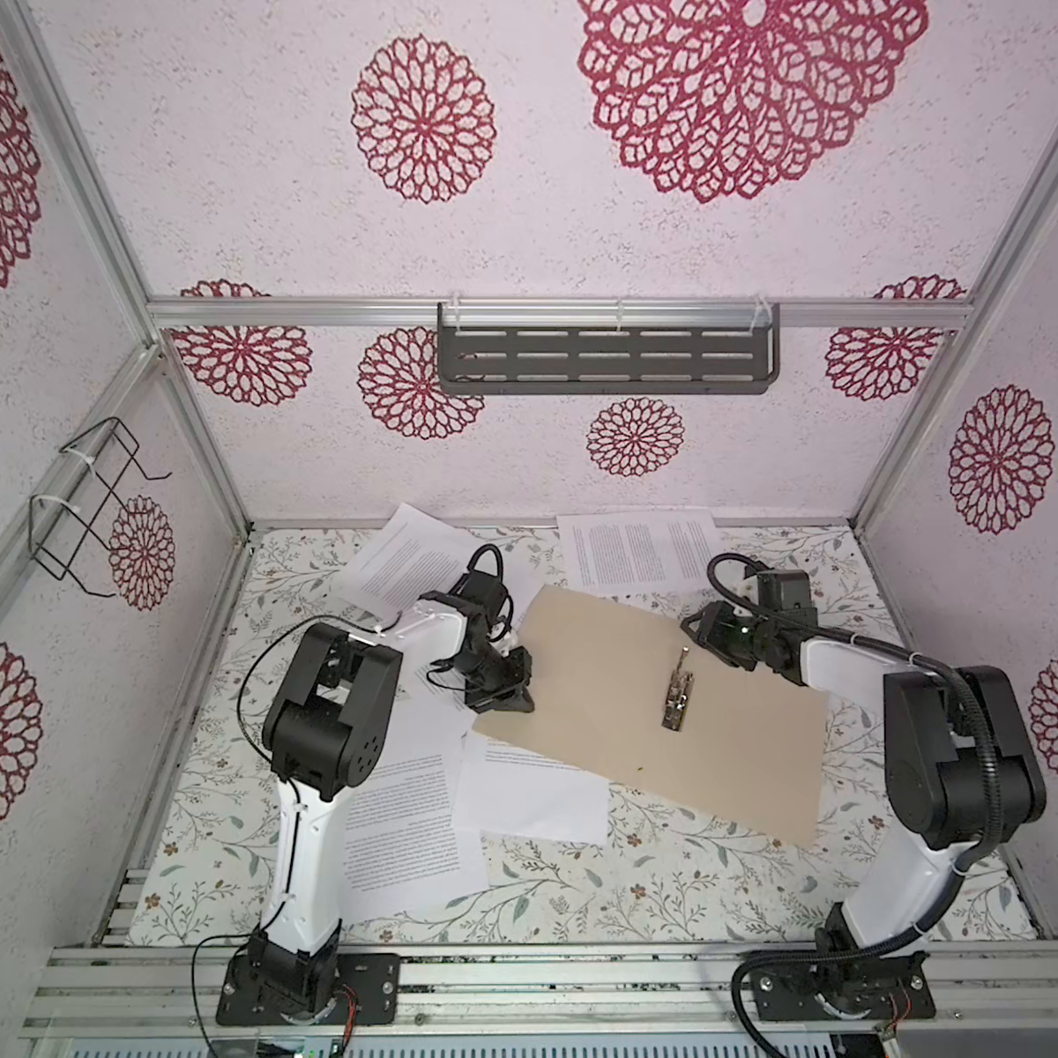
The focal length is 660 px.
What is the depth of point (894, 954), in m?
0.64
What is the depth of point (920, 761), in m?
0.51
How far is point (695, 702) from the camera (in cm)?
99.8
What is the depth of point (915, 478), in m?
1.14
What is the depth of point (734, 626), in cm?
88.5
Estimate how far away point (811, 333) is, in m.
0.99
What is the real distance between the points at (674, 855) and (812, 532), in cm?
68.4
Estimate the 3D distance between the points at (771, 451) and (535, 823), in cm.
74.8
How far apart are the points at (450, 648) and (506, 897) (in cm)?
33.2
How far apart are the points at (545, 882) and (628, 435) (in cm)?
72.9
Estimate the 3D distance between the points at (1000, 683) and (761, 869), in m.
0.43
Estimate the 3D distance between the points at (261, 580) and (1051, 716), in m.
1.20
